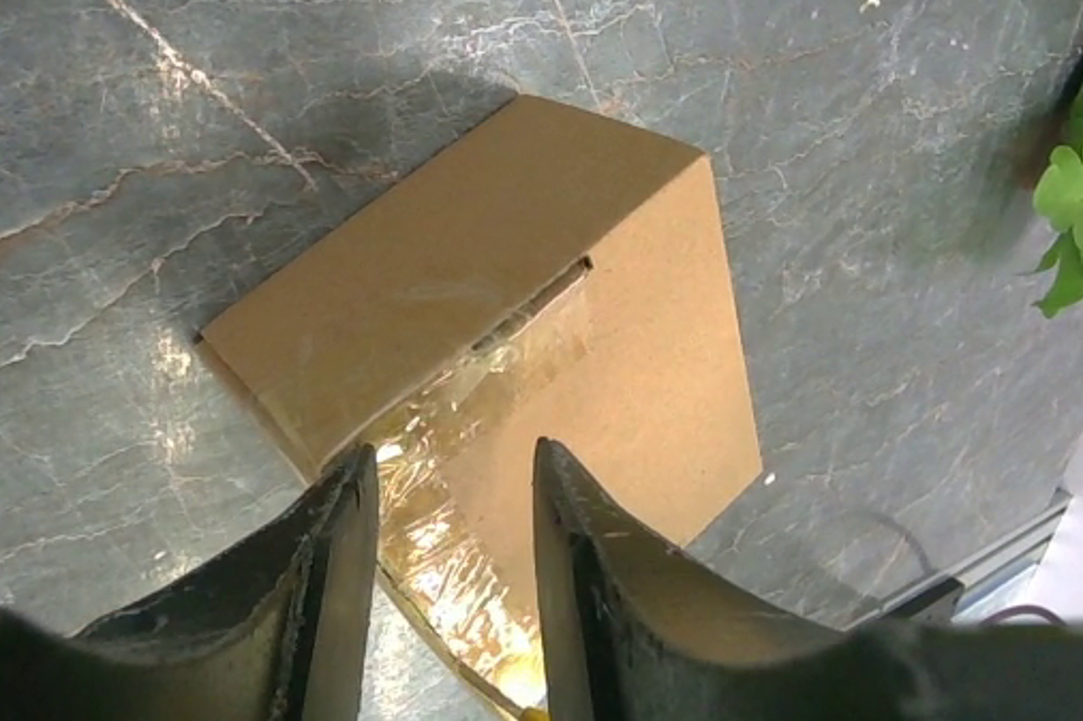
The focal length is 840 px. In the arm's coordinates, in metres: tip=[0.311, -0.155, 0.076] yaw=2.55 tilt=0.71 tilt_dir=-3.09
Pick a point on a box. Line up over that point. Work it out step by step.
Box: pixel (531, 289)
Spot straight below the gripper: (418, 439)
Gap right in the image ≈ 0.026 m
Gap up in the image ≈ 0.024 m
Image right, in the arm's axes = (cos(yaw), sin(yaw)) = (cos(2.55), sin(2.55)) = (-0.830, 0.558)
Image up, in the arm's axes = (-sin(yaw), cos(yaw)) = (-0.558, -0.830)
Move = gap right * image right + gap up * image up = 0.026 * (-0.830, 0.558) + 0.024 * (-0.558, -0.830) = (-0.035, -0.005) m
Target = tip + move = (0.311, -0.155) + (-0.035, -0.005) = (0.276, -0.160) m
Length of the move = sqrt((-0.035)^2 + (-0.005)^2) = 0.035 m
Already lined up (within 0.02 m)? 0.035 >= 0.02, so no
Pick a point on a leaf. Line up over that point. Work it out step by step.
Leaf: pixel (1075, 277)
Spot straight below the gripper: (418, 439)
Gap right in the image ≈ 0.367 m
Gap up in the image ≈ -0.057 m, after correcting for the viewing angle (in raw pixels, the point is above the landing spot)
Image right, in the arm's axes = (cos(yaw), sin(yaw)) = (cos(2.55), sin(2.55)) = (-0.830, 0.558)
Image up, in the arm's axes = (-sin(yaw), cos(yaw)) = (-0.558, -0.830)
Move = gap right * image right + gap up * image up = 0.367 * (-0.830, 0.558) + (-0.057) * (-0.558, -0.830) = (-0.273, 0.252) m
Target = tip + move = (0.311, -0.155) + (-0.273, 0.252) = (0.038, 0.097) m
Length of the move = sqrt((-0.273)^2 + 0.252^2) = 0.372 m
Already lined up (within 0.02 m)? 0.372 >= 0.02, so no
